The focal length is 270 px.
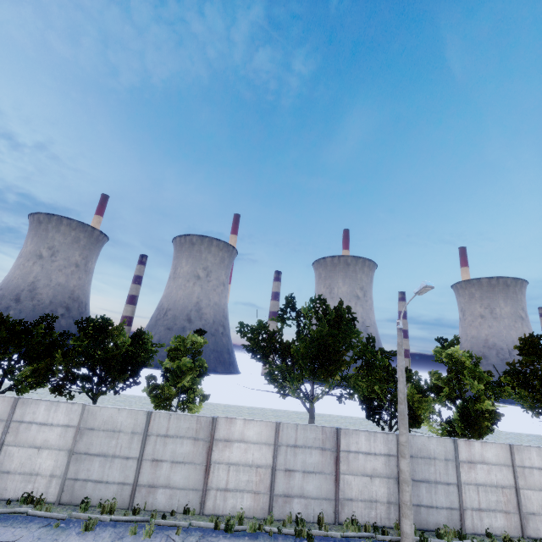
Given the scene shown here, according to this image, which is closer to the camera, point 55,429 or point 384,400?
point 55,429

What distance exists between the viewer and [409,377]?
62.7 feet

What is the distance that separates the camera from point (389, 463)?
1256cm

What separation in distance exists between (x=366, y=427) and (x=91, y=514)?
2890 cm

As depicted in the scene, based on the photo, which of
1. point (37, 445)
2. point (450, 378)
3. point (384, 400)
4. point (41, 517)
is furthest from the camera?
point (384, 400)

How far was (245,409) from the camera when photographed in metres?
34.0

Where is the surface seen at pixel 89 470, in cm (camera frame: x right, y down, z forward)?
(-763, 838, 1138)

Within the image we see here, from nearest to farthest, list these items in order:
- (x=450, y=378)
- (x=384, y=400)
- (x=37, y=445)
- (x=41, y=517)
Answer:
(x=41, y=517) < (x=37, y=445) < (x=450, y=378) < (x=384, y=400)

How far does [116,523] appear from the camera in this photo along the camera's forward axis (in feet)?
33.6

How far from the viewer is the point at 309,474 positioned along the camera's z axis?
12.2m

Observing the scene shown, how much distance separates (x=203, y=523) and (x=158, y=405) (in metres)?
7.18

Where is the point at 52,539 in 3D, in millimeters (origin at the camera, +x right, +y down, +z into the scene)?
(-7352, 9030, 9102)

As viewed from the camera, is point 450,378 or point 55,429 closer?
point 55,429

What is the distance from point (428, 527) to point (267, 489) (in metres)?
7.39

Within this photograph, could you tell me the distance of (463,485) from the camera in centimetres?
1262

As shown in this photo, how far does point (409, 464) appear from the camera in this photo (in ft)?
37.2

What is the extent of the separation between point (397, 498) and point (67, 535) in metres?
13.1

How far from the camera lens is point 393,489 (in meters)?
12.3

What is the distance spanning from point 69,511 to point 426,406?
17895 millimetres

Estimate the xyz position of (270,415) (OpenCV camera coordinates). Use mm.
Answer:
(-50, 17150, 32188)

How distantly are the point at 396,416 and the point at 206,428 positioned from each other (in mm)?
12822

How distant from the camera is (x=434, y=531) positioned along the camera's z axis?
12.0 metres

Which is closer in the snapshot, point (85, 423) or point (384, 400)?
point (85, 423)
